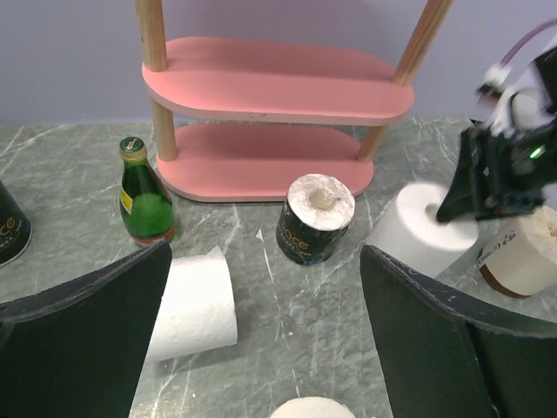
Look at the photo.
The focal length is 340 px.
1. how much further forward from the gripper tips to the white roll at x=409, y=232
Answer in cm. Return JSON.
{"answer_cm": 16.4}
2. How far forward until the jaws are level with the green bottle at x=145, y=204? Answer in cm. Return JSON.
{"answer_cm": 19.6}
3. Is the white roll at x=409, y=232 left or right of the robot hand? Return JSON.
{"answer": "right"}
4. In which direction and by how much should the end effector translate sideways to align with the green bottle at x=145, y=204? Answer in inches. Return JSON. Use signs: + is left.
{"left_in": 6.4}
